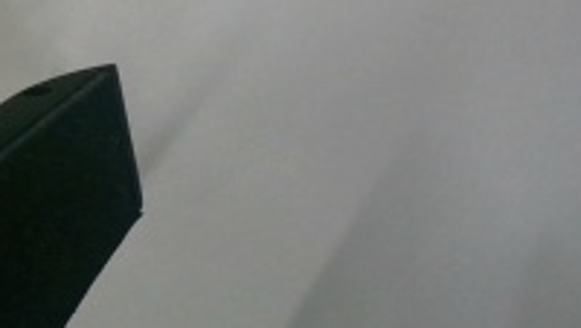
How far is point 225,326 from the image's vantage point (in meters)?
0.139

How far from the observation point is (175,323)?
5.62 inches

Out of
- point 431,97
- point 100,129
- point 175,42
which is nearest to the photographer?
point 100,129

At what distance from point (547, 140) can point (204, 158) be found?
82 millimetres

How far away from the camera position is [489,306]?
12.4 centimetres

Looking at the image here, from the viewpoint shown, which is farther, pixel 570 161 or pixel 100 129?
pixel 570 161

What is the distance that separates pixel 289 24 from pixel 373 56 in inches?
1.07

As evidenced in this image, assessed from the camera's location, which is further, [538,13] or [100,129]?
[538,13]

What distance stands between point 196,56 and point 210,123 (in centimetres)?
2.3

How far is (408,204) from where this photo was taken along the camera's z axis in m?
0.139

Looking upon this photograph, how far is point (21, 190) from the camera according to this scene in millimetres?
75

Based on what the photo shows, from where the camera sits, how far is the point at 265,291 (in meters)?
0.140

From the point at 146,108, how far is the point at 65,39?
4.1cm

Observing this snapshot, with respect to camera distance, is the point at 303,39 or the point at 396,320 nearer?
the point at 396,320

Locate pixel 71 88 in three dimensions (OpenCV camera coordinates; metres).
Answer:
(-0.028, -0.010, 0.086)

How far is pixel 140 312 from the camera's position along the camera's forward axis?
146mm

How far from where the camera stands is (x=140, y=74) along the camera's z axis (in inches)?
7.05

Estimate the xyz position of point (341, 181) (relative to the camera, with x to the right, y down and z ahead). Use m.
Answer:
(0.012, 0.004, 0.146)

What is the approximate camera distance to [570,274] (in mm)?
122

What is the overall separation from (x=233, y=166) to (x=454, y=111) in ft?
0.180

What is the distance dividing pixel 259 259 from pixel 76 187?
2.58 inches

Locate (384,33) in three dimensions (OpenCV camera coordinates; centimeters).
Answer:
(2.5, -3.4, 16.3)

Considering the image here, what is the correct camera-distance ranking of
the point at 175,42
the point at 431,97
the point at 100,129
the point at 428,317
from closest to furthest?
1. the point at 100,129
2. the point at 428,317
3. the point at 431,97
4. the point at 175,42
